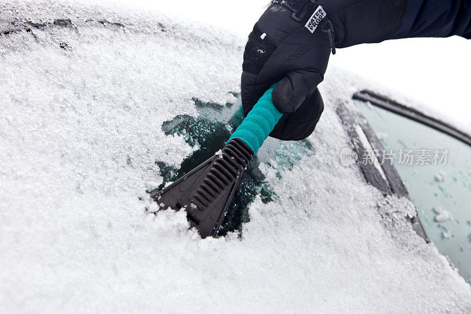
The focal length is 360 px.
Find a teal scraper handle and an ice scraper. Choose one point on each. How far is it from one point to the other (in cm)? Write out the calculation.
Teal scraper handle: at (258, 122), depth: about 46.0 cm
Ice scraper: at (220, 171), depth: about 42.1 cm
Difference across the image: about 7.8 cm
Depth difference = 46.0 - 42.1 = 3.9 cm
Straight-line distance = sqrt(difference across the image^2 + depth difference^2) = sqrt(7.8^2 + 3.9^2) = 8.7 cm
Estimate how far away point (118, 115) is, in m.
0.48
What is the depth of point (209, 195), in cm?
41.2
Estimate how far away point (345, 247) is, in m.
0.50
